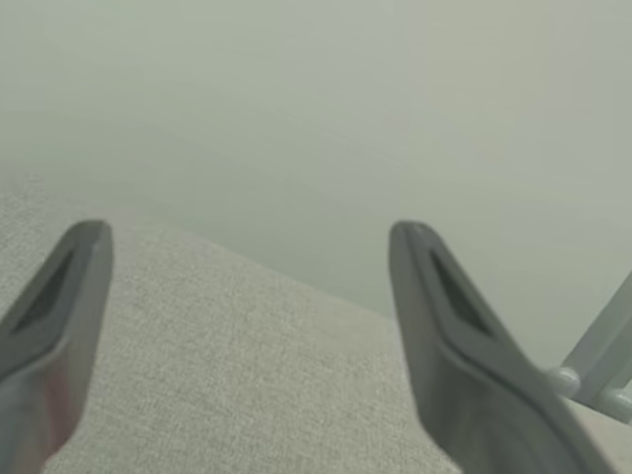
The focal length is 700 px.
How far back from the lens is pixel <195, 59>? ~26.6 inches
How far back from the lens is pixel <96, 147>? ~28.5 inches
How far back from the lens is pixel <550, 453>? ~2.8 inches
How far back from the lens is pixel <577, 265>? ~28.9 inches
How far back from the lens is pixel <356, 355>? ~15.8 inches
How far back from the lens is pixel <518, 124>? ~26.7 inches
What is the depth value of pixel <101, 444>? ~10.6 inches
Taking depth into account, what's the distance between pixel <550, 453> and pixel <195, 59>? ~25.6 inches
